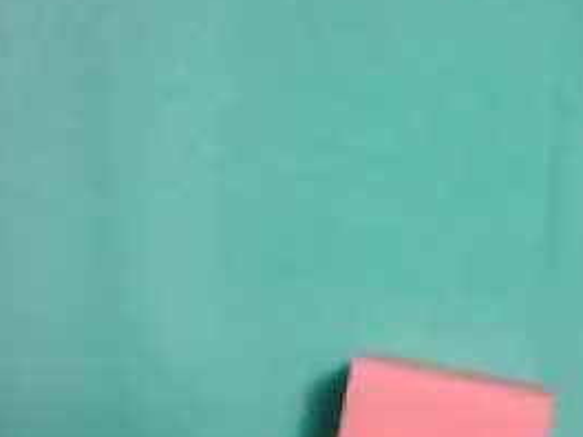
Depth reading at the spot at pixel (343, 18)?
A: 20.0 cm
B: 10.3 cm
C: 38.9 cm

A

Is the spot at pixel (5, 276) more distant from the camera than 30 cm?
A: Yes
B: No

B

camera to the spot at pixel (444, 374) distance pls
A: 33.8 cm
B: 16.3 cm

B

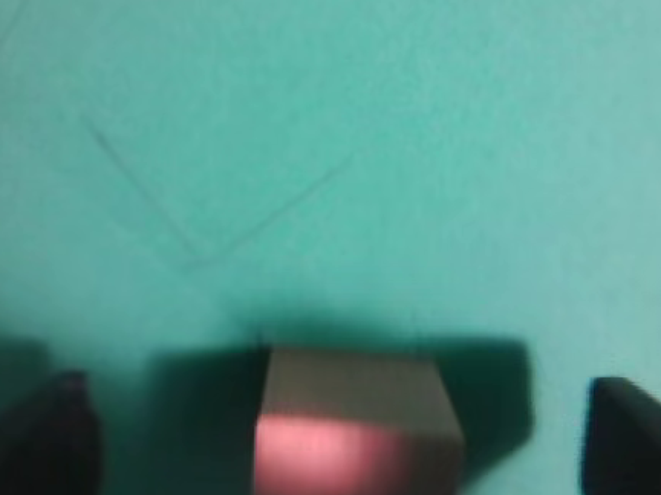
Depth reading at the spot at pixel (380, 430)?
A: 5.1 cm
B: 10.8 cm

B

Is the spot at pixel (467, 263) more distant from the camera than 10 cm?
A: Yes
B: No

A

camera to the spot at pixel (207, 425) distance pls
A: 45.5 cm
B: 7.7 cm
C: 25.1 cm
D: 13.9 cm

D

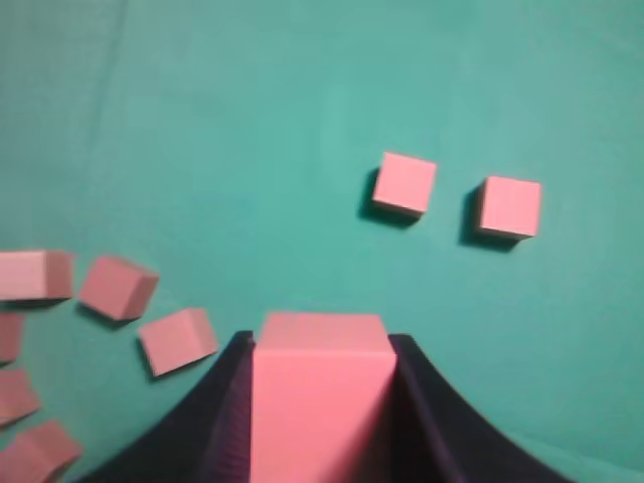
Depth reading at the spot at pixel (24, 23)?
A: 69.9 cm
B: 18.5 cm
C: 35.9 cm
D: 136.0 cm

C

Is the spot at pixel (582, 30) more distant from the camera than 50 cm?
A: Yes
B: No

B

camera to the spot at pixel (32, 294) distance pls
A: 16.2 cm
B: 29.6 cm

B

